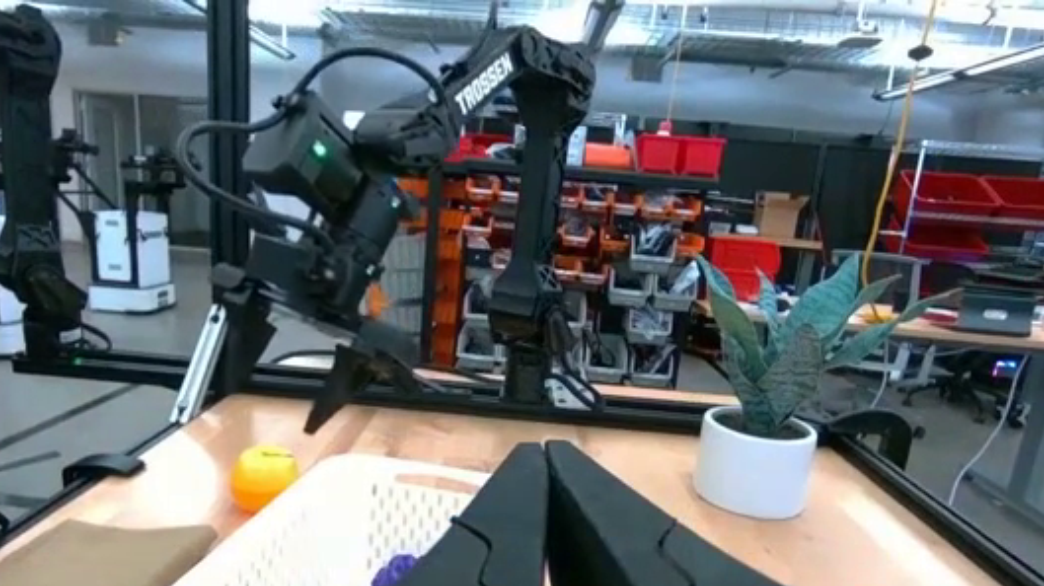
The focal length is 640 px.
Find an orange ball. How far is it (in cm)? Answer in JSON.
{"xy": [267, 472], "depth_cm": 49.3}
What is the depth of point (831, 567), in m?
0.481
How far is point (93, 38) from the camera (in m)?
4.575
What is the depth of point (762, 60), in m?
4.503
